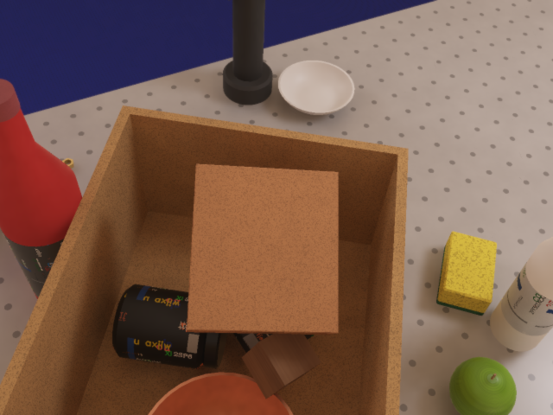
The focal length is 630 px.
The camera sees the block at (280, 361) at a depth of 568 mm.
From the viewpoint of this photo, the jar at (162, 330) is 618 mm away.
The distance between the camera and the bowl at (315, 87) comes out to 941 mm.
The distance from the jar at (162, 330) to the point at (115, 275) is 110 mm.
